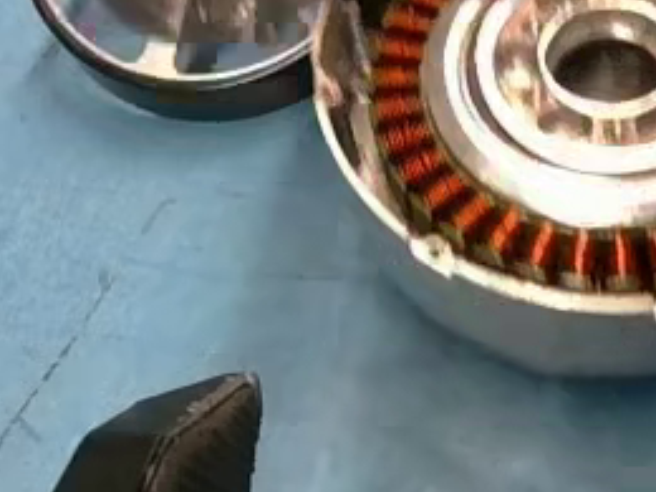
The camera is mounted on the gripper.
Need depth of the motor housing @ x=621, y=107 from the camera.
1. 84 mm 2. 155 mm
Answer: 2
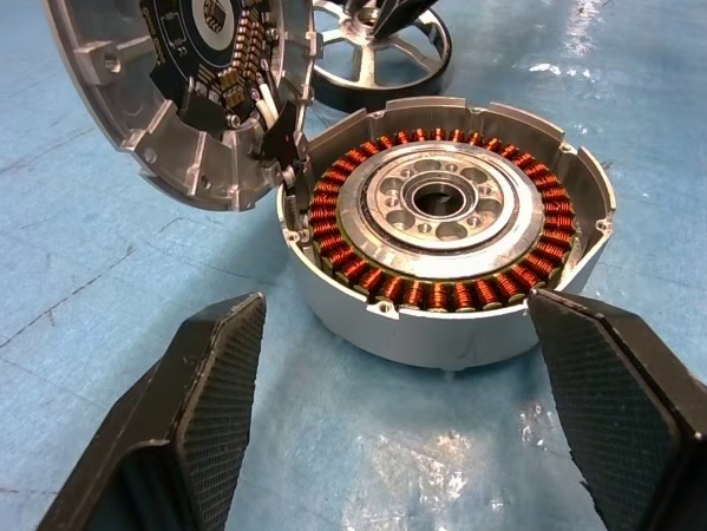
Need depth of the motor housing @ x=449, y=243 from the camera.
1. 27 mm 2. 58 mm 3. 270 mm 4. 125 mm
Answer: 4
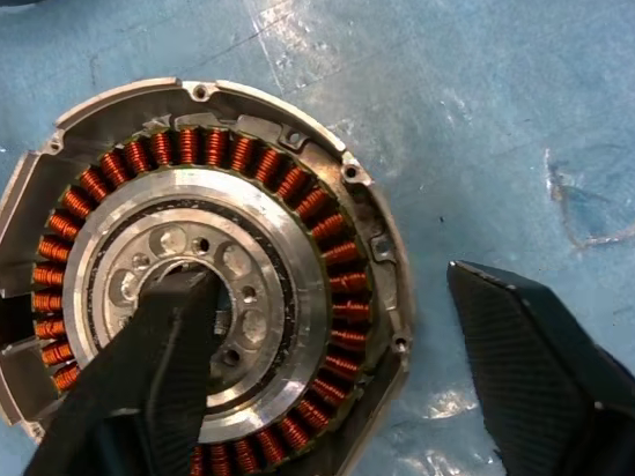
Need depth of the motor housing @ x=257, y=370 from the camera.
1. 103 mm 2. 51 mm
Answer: 1
